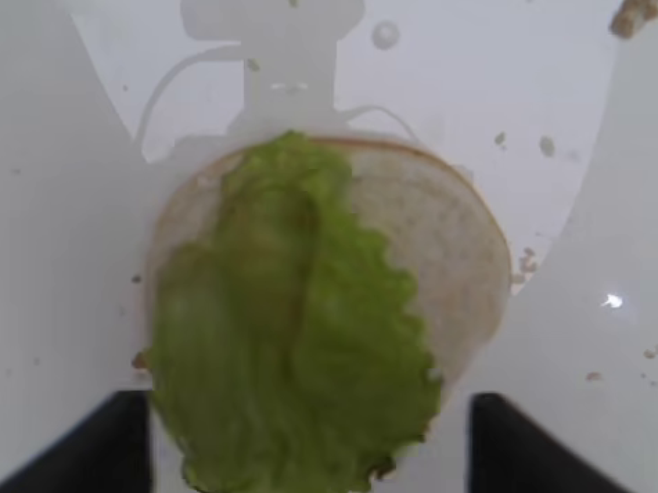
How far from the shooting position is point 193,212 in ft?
0.51

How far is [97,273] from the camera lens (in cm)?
16.9

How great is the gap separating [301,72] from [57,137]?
5.9 cm

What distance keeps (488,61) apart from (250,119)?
0.187 ft

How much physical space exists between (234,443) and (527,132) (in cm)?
9.9

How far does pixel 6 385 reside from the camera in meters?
0.18

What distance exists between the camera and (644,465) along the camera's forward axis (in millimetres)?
198

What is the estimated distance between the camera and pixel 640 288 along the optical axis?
0.18m

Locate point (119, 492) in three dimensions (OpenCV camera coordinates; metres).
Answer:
(-0.031, 0.037, 0.101)

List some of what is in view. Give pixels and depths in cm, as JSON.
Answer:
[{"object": "lettuce", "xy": [287, 349], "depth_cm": 12.6}]

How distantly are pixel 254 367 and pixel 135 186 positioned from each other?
60 millimetres

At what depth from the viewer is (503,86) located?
161 mm

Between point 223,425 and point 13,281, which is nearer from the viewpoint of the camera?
point 223,425

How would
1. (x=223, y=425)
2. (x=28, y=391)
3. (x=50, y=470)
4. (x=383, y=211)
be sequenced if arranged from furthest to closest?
(x=28, y=391)
(x=383, y=211)
(x=223, y=425)
(x=50, y=470)

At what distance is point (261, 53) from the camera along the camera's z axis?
0.15m

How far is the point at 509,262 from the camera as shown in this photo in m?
0.16

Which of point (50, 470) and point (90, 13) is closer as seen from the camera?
point (50, 470)

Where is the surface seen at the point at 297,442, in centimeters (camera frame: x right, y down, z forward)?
(-0.6, 3.8, 13.2)
